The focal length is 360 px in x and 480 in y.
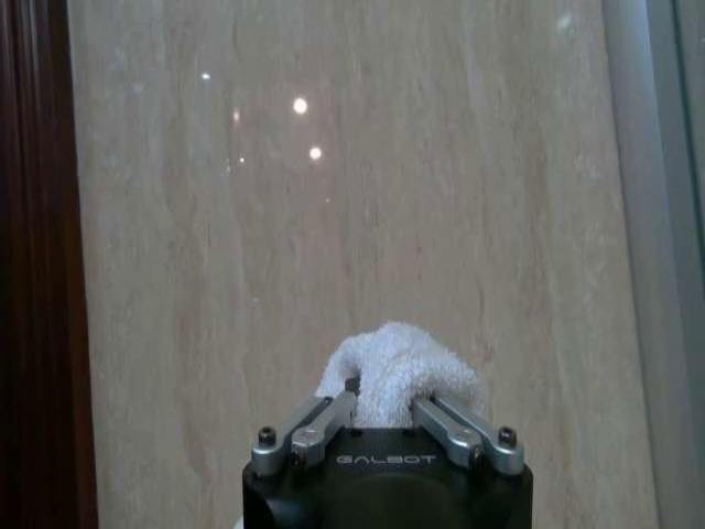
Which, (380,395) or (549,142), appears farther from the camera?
(549,142)

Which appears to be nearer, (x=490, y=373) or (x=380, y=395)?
(x=380, y=395)

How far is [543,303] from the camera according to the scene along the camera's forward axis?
0.270 metres

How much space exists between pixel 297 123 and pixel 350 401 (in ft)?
0.573

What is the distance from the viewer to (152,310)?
27.7cm

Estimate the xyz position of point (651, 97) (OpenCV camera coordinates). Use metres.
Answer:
(0.214, -0.092, 0.256)

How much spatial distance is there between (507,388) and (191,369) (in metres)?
0.241

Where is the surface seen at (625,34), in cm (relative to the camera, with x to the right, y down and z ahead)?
(20.3, -13.2, 26.7)

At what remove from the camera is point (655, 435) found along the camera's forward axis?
0.266m

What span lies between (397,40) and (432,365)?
19.9 centimetres

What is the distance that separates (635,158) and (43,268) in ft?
1.496

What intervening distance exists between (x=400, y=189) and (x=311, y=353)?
11.6 centimetres

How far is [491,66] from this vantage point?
277mm

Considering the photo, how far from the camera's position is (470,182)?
0.275m

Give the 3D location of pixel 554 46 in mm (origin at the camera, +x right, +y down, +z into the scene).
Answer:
(156, -129, 277)

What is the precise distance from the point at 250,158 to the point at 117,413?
0.180m

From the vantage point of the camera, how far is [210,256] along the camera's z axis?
27.7cm

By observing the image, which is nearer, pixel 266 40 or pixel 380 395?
pixel 380 395

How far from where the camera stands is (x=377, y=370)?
0.594 ft

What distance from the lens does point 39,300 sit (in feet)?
0.904

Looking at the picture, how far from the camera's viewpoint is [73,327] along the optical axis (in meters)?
0.280
